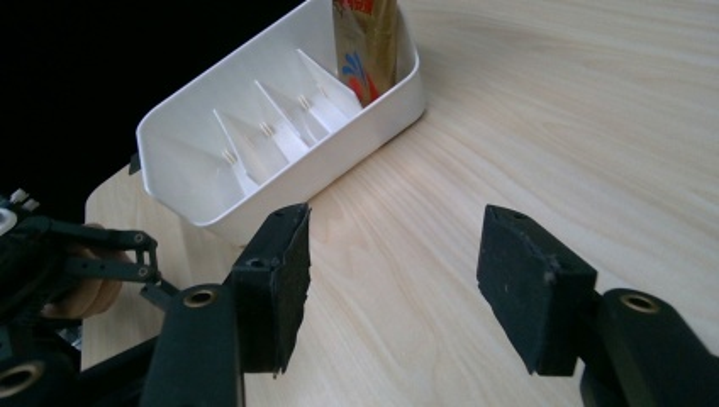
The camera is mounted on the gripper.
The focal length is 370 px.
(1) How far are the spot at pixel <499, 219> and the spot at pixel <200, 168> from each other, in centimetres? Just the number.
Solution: 34.9
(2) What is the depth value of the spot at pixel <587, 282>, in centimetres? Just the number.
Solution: 6.8
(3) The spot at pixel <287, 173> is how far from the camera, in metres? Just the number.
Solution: 0.283
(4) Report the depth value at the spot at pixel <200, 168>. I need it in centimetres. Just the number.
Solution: 37.8
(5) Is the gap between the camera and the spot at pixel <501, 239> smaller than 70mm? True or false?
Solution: False
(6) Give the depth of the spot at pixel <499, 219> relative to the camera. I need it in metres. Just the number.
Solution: 0.092
